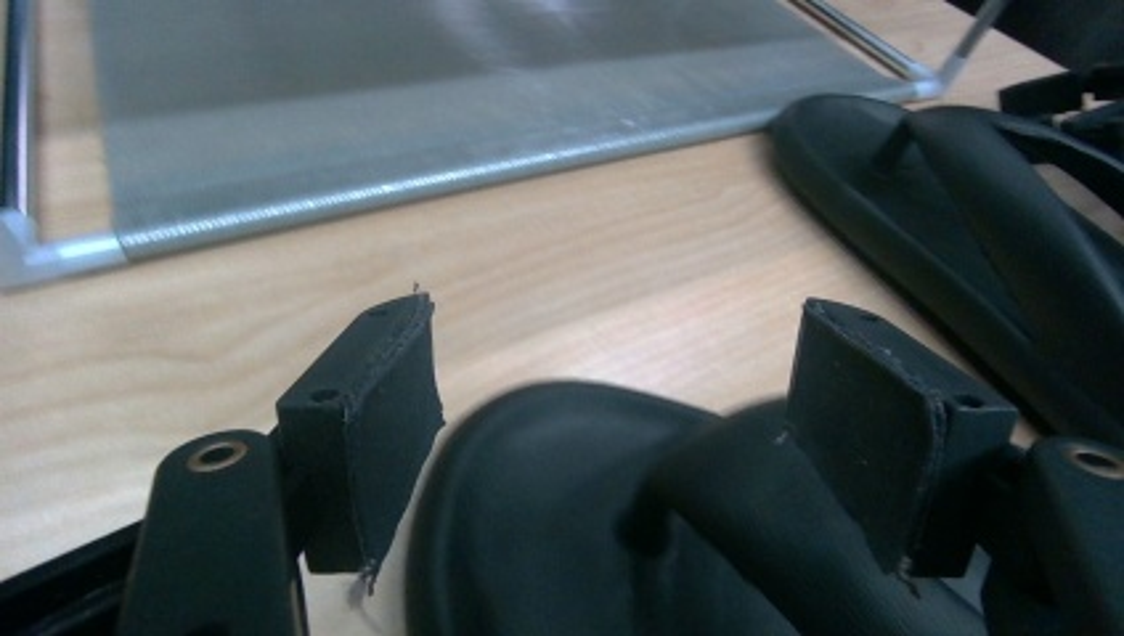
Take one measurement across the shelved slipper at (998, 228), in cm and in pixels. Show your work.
Real size ≈ 8.7 cm
Edge pixels: (924, 308), (1078, 144)
Size in the image = √((1078 − 924)² + (308 − 144)²) = 225 px
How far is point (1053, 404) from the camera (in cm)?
19.8
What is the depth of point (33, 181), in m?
0.205
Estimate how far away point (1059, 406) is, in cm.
19.7
